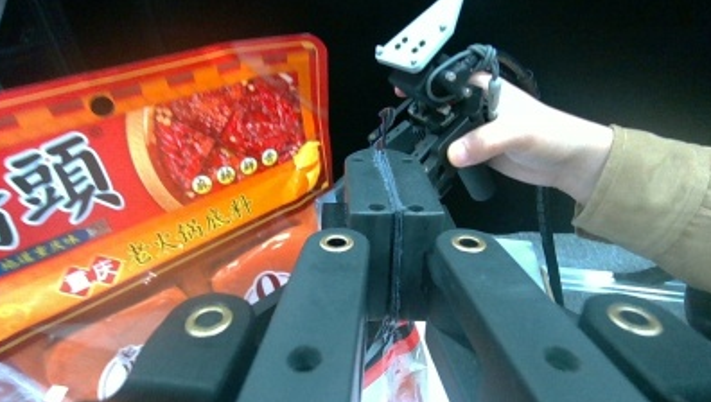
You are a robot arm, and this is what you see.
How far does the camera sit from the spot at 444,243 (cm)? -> Estimated at 7.9 centimetres.
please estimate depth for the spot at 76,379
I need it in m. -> The camera is 0.158 metres from the spot at 76,379.
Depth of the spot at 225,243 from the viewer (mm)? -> Estimated at 186 millimetres.
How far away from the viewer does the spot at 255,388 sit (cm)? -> I'd say 4.5 centimetres.
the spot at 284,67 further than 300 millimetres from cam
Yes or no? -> No.
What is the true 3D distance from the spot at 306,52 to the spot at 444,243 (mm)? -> They're about 131 millimetres apart.
